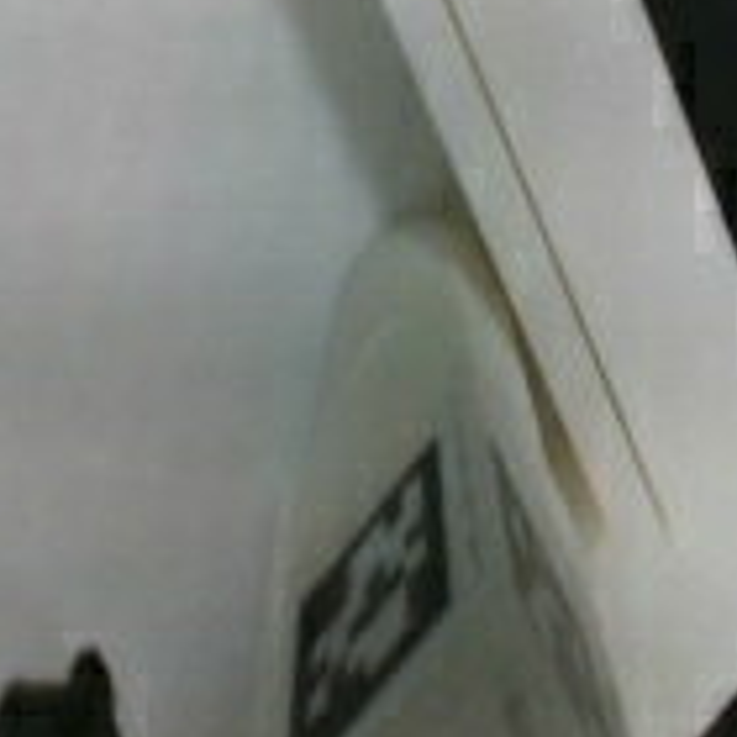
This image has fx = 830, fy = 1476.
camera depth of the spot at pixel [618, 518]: 124 millimeters
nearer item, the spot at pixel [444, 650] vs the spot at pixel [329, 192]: the spot at pixel [444, 650]
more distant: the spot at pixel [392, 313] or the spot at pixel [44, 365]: the spot at pixel [44, 365]
